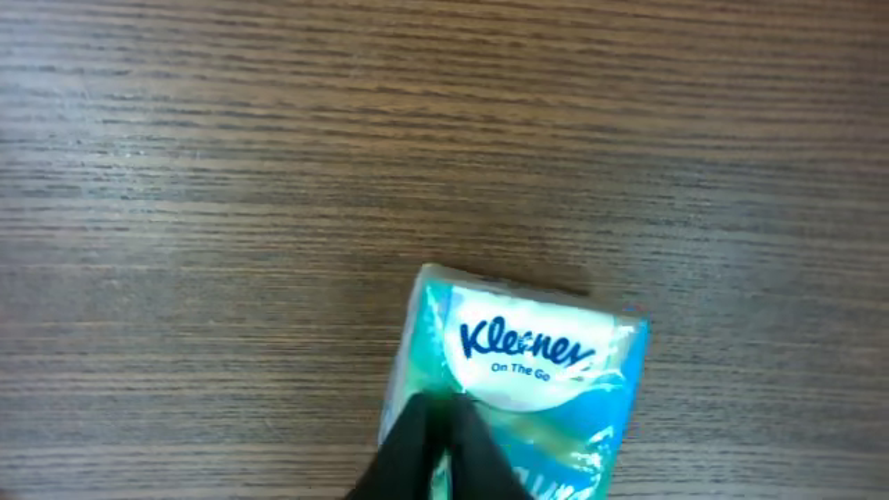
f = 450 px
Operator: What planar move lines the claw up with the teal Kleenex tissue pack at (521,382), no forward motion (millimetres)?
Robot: 17 mm right, 7 mm up
